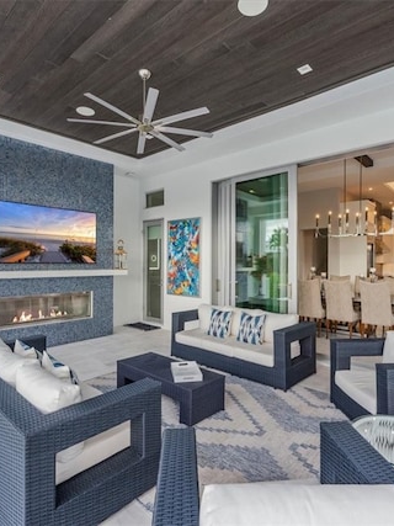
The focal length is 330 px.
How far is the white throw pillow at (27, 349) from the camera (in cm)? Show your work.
Endpoints: (14, 345), (38, 357)
True size ≈ 20.0 cm
Apparent size = √((38 − 14)² + (357 − 345)²) = 27 px
Depth = focal length × true size ÷ apparent size = 330 × 20.0 ÷ 27 = 244.4 cm
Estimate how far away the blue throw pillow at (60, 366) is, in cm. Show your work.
Endpoints: (40, 356), (78, 383)
True size ≈ 29.7 cm
Apparent size = √((78 − 40)² + (383 − 356)²) = 47 px
Depth = focal length × true size ÷ apparent size = 330 × 29.7 ÷ 47 = 208.5 cm
